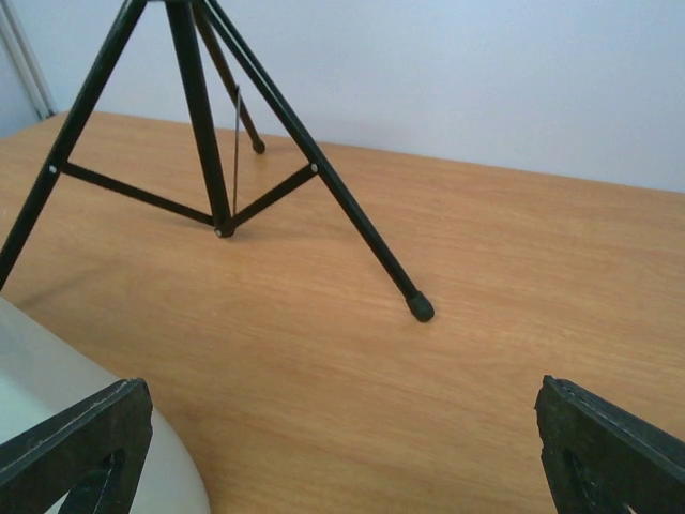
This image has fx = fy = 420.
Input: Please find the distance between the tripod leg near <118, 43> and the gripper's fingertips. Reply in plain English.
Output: Distance from the fingertips to the tripod leg near <118, 43>: 12.6 inches.
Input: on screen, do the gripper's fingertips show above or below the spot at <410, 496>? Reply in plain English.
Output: In the picture, the gripper's fingertips are above the spot at <410, 496>.
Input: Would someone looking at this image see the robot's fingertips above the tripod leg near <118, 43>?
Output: No.
